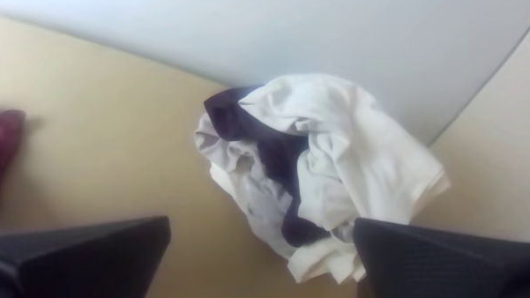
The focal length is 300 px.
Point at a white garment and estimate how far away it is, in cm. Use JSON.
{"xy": [370, 175], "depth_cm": 32.3}
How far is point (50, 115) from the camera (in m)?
0.443
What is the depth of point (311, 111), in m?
0.345
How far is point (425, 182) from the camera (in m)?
0.332
